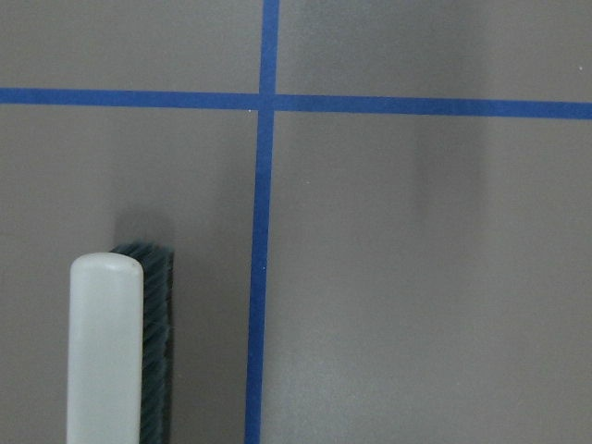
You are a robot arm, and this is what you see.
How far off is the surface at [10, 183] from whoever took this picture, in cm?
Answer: 27.6
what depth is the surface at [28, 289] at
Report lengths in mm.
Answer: 278
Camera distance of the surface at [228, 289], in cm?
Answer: 27.0
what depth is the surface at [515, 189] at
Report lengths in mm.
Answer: 257
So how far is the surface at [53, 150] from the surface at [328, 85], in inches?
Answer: 7.1
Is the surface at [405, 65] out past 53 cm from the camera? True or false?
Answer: False
